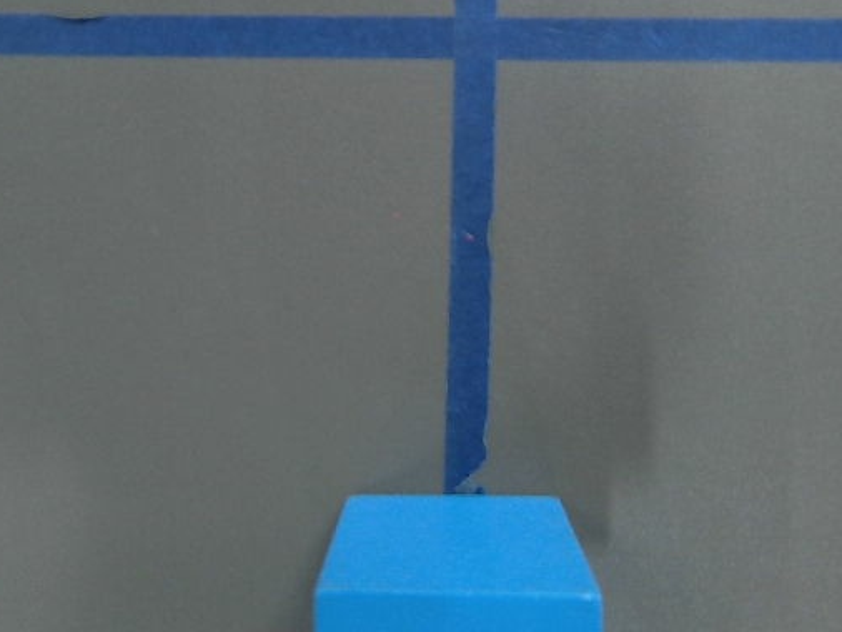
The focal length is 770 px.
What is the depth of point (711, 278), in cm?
18.1
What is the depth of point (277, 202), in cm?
18.5
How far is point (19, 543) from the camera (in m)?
0.188
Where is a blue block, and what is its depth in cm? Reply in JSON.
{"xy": [415, 564], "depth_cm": 14.1}
